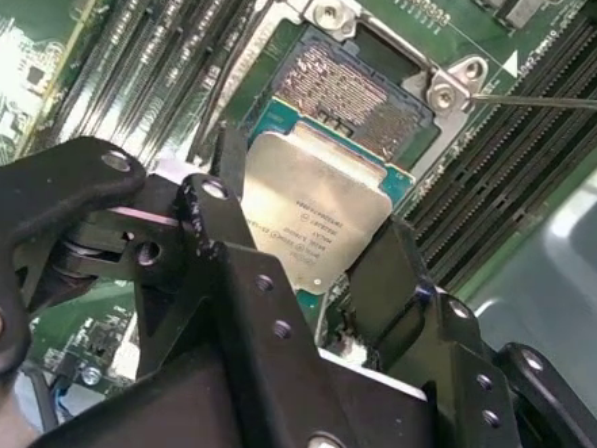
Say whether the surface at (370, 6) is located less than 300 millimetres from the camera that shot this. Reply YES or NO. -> YES
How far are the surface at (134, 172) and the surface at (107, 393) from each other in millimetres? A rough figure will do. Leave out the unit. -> 158
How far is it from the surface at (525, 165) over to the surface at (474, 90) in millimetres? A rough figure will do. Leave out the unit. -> 36
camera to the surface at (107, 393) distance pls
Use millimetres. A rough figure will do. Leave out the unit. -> 226
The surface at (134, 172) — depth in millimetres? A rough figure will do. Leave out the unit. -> 102
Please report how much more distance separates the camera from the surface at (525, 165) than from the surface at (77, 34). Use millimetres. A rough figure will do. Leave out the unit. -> 35
